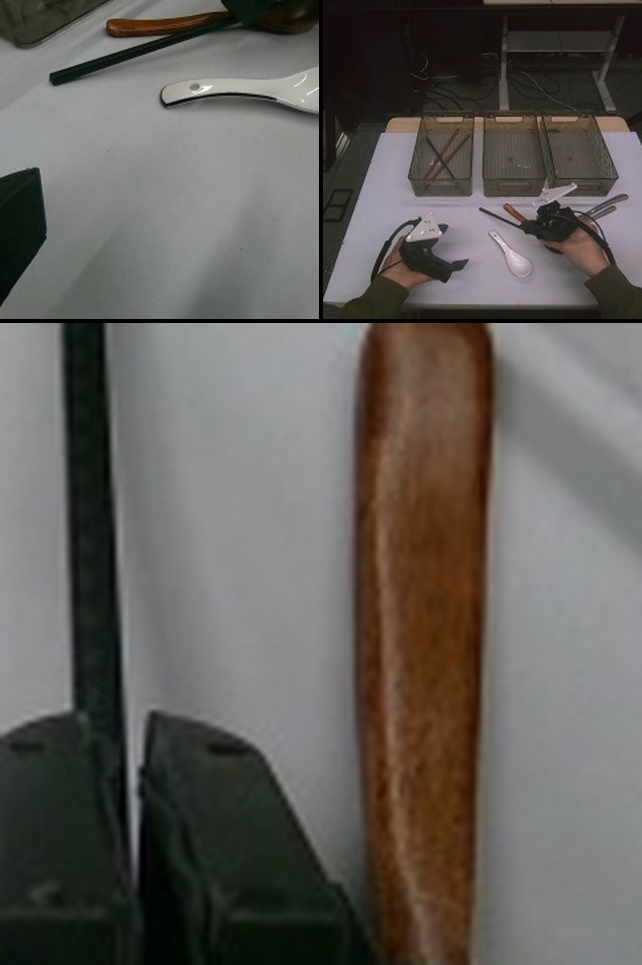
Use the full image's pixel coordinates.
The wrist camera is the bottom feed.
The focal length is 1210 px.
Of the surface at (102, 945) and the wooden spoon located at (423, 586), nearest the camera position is the surface at (102, 945).
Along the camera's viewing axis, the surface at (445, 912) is 12.6 cm out.
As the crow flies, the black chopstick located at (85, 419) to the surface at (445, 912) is 7.6 cm.
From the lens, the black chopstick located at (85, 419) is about 15.5 cm away.
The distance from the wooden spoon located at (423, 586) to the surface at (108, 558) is 3.7 cm.
